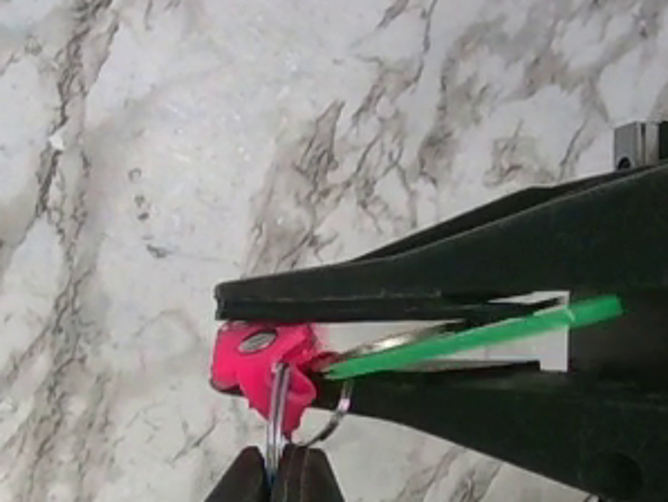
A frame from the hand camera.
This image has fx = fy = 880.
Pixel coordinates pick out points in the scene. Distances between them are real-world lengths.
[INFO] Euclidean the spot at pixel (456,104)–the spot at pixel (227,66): 110 mm
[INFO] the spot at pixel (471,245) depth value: 147 mm
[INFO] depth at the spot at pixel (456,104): 433 mm
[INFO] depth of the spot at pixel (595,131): 444 mm
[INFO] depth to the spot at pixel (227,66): 416 mm
